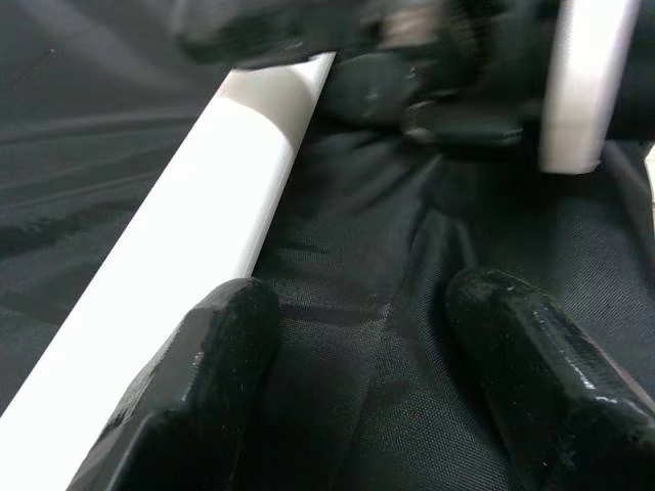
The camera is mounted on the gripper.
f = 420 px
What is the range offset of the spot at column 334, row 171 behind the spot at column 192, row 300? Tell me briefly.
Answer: The gap is 0.048 metres.
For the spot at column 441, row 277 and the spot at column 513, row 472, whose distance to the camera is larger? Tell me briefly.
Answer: the spot at column 441, row 277
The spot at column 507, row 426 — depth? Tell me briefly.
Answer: Depth: 0.073 metres.
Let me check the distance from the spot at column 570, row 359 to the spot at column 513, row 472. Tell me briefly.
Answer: 0.032 metres or so.
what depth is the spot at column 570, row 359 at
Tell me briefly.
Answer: I'd estimate 0.061 metres.
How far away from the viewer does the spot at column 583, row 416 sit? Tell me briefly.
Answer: It's 0.057 metres away.
